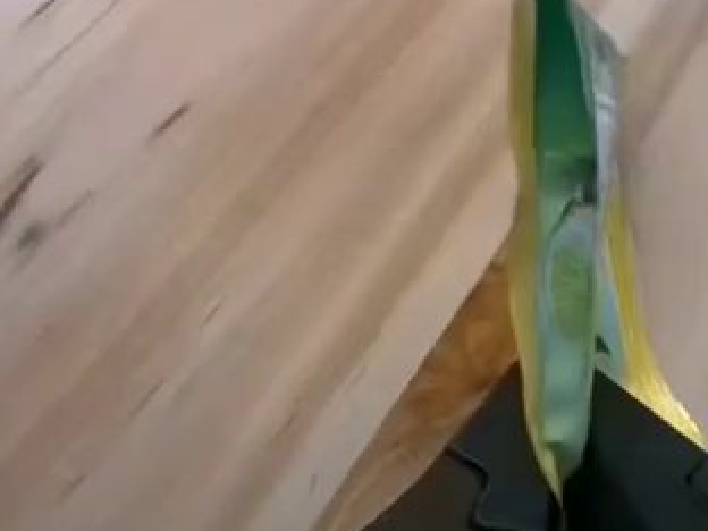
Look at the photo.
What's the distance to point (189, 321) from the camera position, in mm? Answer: 81 millimeters.
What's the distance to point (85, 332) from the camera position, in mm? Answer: 78 millimeters.
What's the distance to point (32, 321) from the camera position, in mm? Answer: 77 millimeters.
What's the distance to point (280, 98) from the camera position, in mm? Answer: 88 millimeters.
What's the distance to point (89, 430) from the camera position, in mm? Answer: 77 millimeters.
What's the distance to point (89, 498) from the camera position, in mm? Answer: 77 millimeters.
